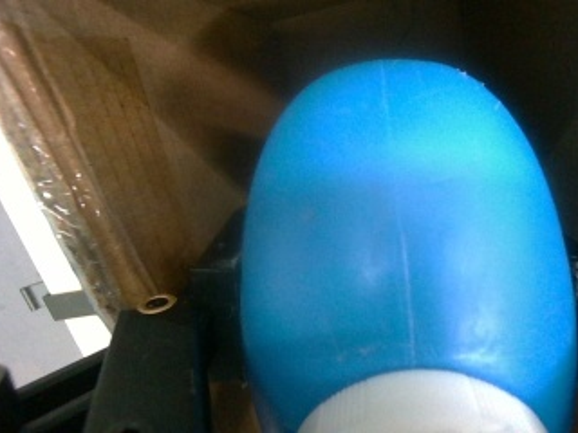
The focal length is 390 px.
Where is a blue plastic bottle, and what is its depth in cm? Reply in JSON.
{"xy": [407, 278], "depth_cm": 6.6}
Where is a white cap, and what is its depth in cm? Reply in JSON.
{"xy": [416, 401], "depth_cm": 5.7}
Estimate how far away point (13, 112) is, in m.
0.048
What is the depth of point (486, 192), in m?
0.070
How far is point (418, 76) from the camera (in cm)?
8.0
